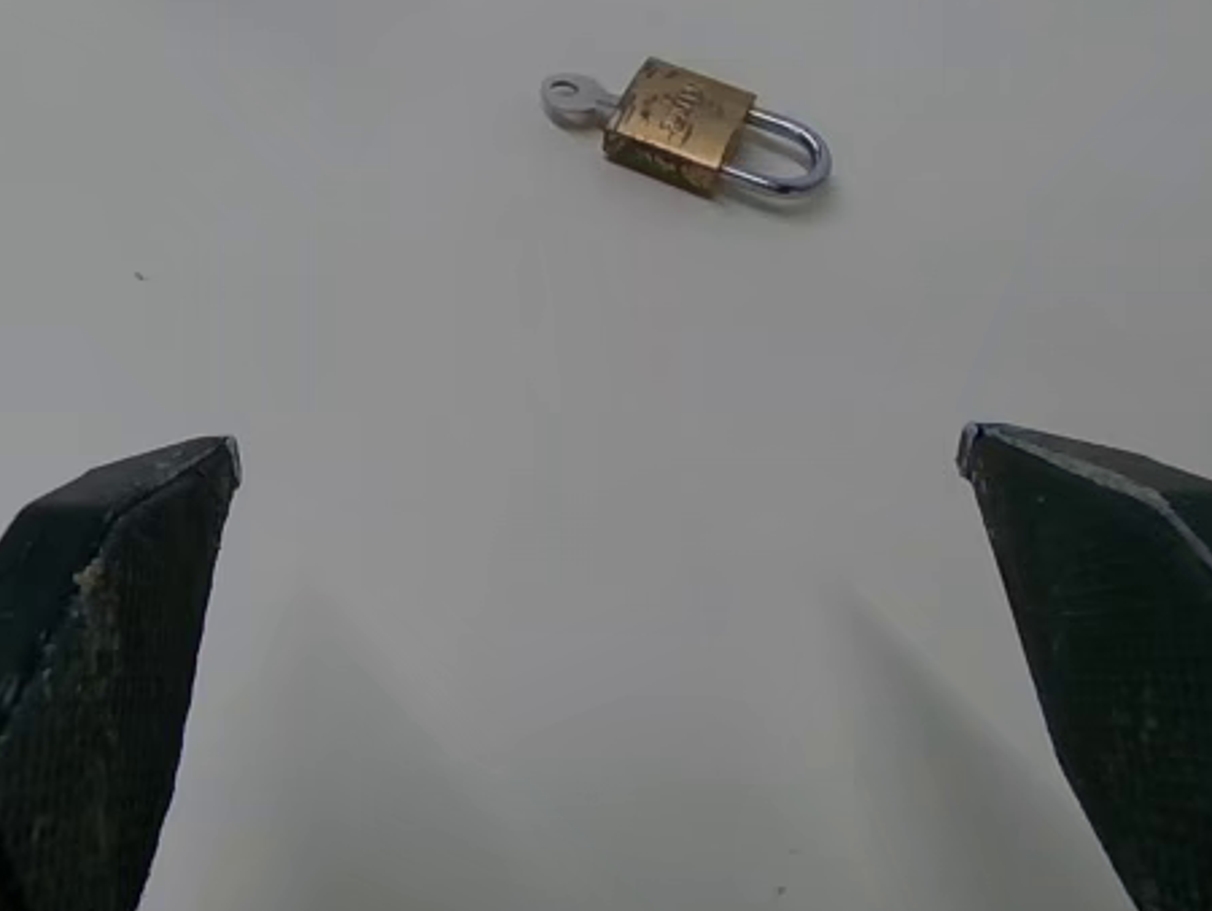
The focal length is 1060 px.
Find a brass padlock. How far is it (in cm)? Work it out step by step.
Position in the image: (674, 128)
Opposite edges: (549, 78), (823, 181)
Size in the image = √((823 − 549)² + (181 − 78)²) = 293 px
Physical size ≈ 5.9 cm
Distance = focal length × physical size / size in the image = 1060 × 5.9 / 293 = 21.3 cm
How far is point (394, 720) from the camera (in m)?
0.132
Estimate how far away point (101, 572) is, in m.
0.070
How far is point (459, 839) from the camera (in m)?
0.123
